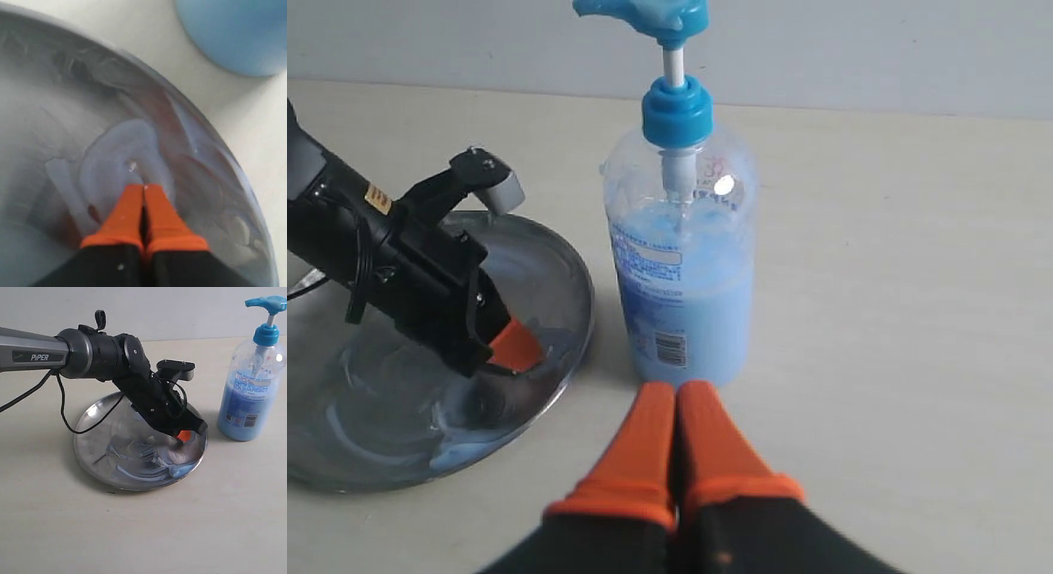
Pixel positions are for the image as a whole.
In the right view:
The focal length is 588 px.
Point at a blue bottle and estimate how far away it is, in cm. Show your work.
Location: (681, 275)
Edge pixels: (602, 200), (756, 175)
Size in pixels = √((756 − 602)² + (200 − 175)²) = 156 px
Actual size ≈ 8.4 cm
Distance = focal length × actual size / size in pixels = 588 × 8.4 / 156 = 31.7 cm
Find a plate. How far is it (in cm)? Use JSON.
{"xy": [558, 280], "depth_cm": 49.1}
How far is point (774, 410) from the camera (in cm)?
40.2
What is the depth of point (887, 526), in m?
0.347
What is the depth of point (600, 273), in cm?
50.0
